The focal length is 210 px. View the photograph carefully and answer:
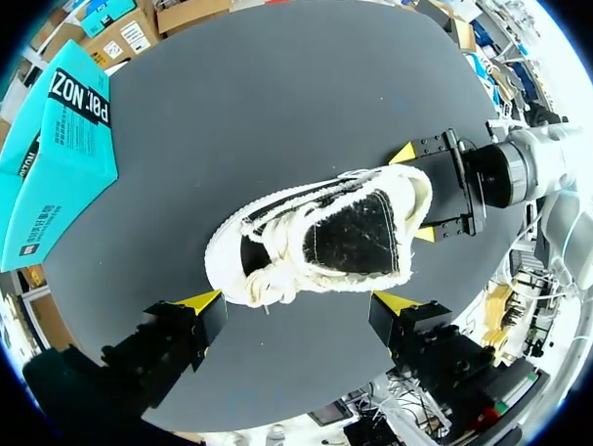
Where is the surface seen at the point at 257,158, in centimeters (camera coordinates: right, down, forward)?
(-4.5, -7.3, 22.5)

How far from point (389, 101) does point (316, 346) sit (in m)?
0.366

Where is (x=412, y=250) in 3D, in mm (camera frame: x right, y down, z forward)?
(164, 40, 258)

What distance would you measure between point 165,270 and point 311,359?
22.7cm

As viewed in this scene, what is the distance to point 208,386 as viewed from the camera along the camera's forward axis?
225mm

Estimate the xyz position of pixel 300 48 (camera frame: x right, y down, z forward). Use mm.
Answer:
(5, -259, 226)

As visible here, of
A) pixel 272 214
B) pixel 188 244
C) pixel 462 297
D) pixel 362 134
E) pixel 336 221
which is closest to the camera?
pixel 336 221

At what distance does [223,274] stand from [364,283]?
0.124m

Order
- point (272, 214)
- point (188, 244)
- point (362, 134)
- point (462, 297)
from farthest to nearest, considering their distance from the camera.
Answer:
point (462, 297), point (362, 134), point (188, 244), point (272, 214)

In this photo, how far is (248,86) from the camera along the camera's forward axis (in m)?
0.219

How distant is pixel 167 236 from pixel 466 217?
0.365 meters

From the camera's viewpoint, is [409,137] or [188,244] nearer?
[188,244]

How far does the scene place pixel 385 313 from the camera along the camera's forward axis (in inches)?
3.43

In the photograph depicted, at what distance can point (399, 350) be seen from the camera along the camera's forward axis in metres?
0.069

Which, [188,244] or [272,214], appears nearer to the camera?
[272,214]

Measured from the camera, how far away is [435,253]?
26.4 centimetres

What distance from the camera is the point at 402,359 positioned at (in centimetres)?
6.5

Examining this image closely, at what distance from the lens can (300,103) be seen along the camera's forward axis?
0.751 feet

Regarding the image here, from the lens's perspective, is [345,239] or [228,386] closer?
[345,239]

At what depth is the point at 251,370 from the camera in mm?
233

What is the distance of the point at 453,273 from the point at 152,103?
543mm

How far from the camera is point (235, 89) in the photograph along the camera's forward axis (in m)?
0.217

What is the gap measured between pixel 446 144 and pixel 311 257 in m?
0.214
